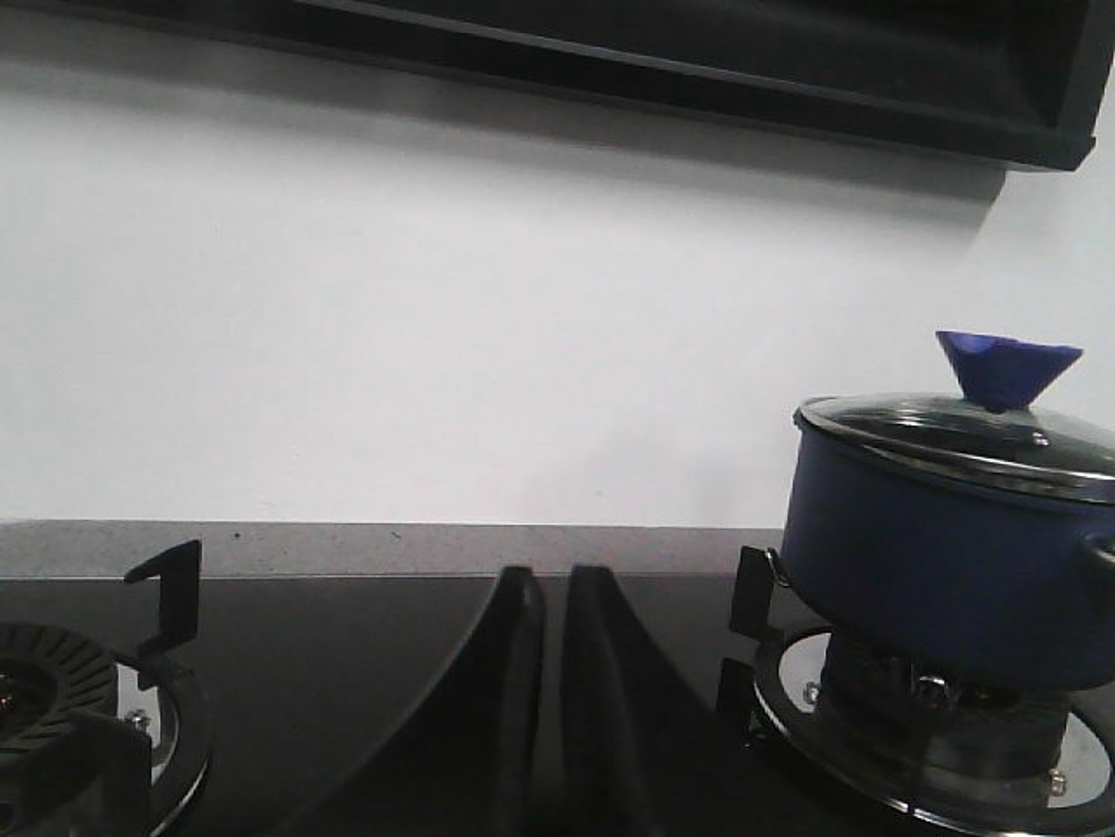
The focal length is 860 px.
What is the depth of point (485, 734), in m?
0.072
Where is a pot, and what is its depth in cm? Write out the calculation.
Location: (950, 539)
Edges: (947, 332), (947, 675)
Apparent span = 675 − 332 = 343 px
True span ≈ 14.7 cm
Distance from the camera = focal length × true span / apparent span = 860 × 14.7 / 343 = 36.9 cm
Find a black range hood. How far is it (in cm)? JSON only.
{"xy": [993, 79], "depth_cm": 62.0}
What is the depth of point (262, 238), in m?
0.544
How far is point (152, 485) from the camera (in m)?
0.563
